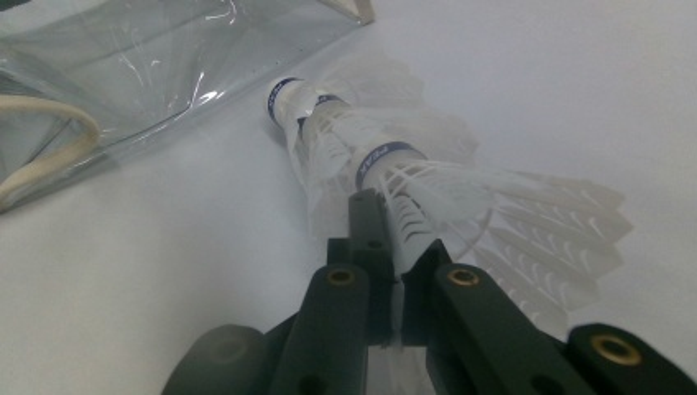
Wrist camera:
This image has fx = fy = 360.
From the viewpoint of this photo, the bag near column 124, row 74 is 23.9 centimeters away.
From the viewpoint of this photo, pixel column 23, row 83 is 24.4 centimeters away.
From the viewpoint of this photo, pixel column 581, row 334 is 5.7 centimeters away.
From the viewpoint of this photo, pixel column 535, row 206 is 11.1 centimeters away.
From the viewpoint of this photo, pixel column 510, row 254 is 11.1 centimeters away.
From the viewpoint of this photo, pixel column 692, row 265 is 12.5 centimeters away.
